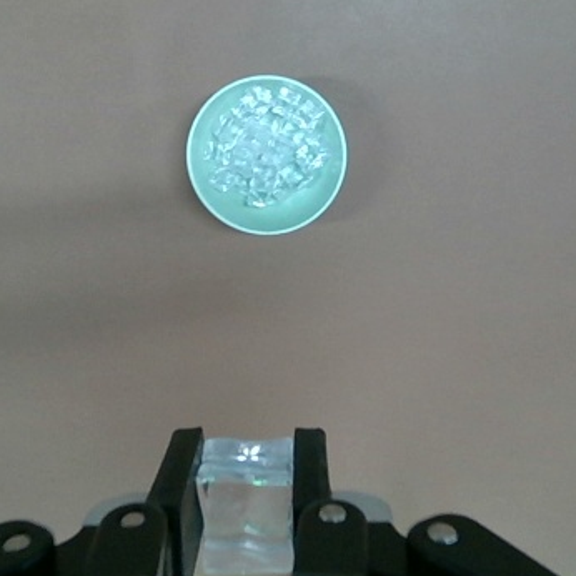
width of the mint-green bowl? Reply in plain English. 0.137 m or so.
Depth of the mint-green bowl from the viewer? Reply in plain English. 0.574 m or so.
